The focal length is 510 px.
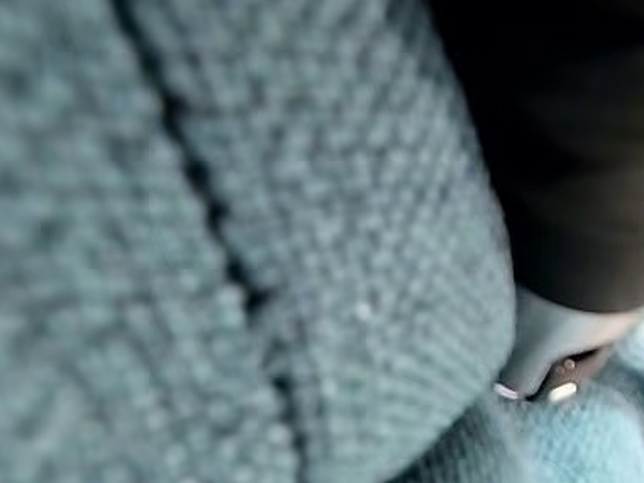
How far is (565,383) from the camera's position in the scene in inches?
3.21

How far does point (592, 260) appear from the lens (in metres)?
0.065

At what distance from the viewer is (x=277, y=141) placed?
5.0cm

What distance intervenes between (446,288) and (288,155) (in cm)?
2.5

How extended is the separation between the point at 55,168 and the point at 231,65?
17 millimetres

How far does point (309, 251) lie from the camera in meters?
0.052

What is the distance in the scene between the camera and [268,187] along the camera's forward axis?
51mm

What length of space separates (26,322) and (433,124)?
4.3 centimetres

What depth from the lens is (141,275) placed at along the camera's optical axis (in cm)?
4.8

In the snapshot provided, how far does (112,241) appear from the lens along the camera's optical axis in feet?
0.153

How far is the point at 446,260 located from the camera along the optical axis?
60 millimetres

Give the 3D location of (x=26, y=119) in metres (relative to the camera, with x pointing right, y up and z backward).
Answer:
(-0.023, 0.010, -0.044)

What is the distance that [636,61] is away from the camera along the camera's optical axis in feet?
0.167

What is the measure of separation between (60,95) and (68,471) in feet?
0.102

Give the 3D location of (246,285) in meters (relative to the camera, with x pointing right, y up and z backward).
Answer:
(-0.007, -0.004, -0.051)

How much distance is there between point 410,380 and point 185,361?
0.088 feet

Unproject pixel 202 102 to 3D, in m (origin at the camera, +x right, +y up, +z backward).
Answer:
(-0.011, 0.013, -0.048)

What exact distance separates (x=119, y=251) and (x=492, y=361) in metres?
0.051
